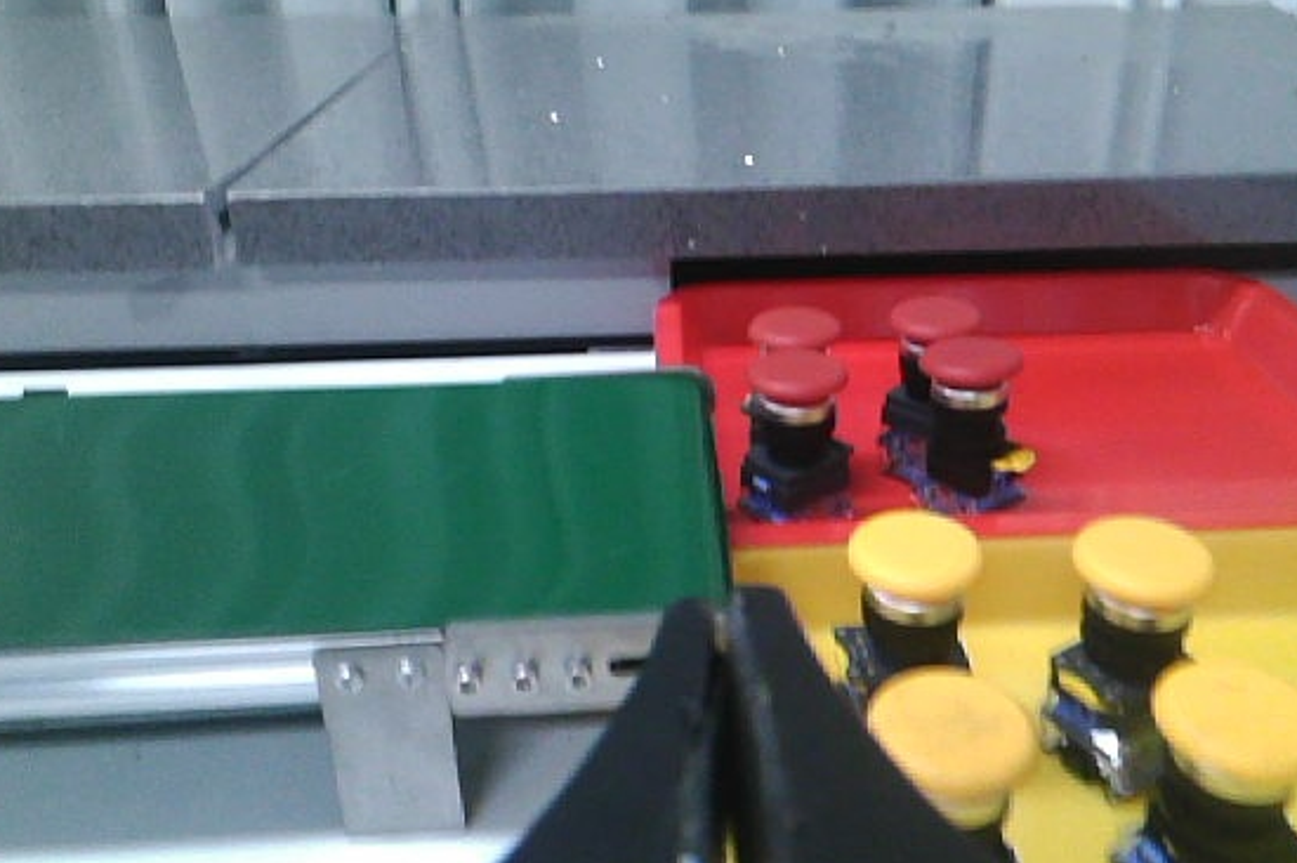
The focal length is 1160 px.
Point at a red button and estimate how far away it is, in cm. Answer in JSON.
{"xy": [793, 376], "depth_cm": 42.3}
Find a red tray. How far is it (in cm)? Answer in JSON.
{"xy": [1189, 399], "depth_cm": 56.5}
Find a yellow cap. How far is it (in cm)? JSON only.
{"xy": [1248, 736], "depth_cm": 26.0}
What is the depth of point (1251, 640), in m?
0.403
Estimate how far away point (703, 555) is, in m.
0.334
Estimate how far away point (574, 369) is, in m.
0.616
